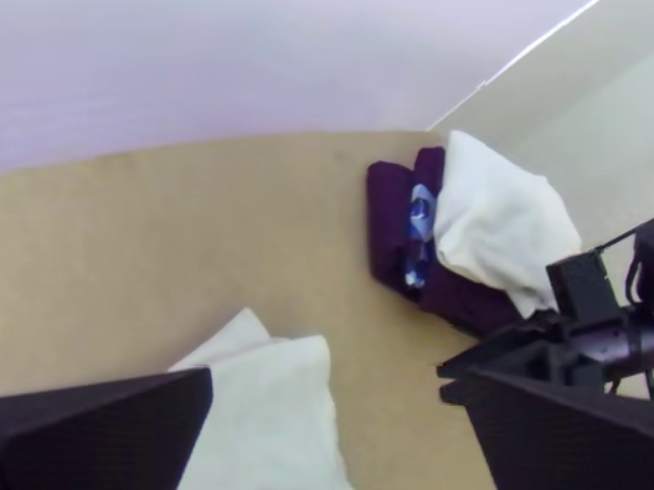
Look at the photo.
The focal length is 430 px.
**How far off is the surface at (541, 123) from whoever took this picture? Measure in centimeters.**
Somewhere near 167.4 cm.

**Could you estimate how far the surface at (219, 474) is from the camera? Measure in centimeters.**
Its depth is about 28.8 cm.

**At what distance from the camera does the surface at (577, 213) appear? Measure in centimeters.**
It's roughly 173.1 cm from the lens.

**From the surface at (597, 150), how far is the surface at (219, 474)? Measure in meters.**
Just about 1.935 m.

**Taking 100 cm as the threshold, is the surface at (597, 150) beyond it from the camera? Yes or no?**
Yes.

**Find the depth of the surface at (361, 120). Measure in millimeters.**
Estimated at 898 mm.

